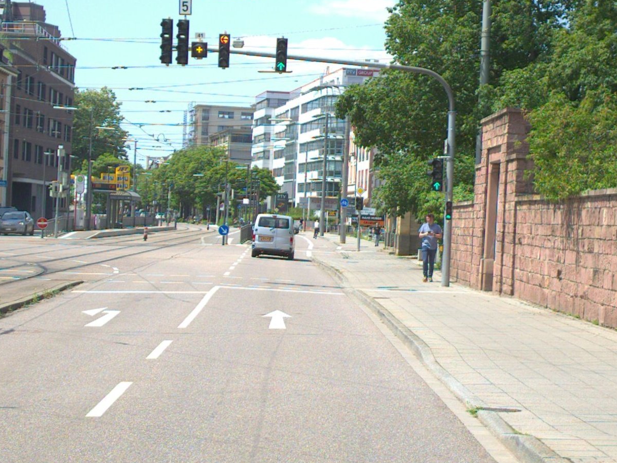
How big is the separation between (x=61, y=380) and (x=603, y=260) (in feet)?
39.1

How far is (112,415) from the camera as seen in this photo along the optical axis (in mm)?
13794

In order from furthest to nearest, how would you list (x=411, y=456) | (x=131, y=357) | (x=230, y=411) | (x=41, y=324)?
(x=41, y=324), (x=131, y=357), (x=230, y=411), (x=411, y=456)

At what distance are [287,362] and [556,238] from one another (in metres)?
13.1

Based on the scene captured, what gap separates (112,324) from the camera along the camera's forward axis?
25855 millimetres

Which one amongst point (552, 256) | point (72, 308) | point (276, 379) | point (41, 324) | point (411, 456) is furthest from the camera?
point (552, 256)

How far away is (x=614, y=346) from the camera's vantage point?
20.7 meters

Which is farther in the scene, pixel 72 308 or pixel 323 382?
pixel 72 308

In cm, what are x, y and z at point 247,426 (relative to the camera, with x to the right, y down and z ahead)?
(-46, 144, 1308)

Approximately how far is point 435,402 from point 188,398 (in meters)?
2.13

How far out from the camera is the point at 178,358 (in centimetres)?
1972

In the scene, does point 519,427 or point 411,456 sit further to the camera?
point 519,427

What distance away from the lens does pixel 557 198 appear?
3140 centimetres

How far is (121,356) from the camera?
19700 mm

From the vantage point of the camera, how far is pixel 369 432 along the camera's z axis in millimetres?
12831

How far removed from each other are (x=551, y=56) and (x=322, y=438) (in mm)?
41482

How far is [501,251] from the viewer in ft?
131

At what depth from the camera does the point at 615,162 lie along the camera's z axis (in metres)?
27.4

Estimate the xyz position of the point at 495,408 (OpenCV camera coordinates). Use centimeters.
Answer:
(152, 143, 1431)

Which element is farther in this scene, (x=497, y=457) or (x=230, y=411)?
(x=230, y=411)

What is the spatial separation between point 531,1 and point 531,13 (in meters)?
0.49

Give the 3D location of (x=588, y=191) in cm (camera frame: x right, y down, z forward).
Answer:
(434, -62, 2726)

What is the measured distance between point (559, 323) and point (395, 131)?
3303 centimetres
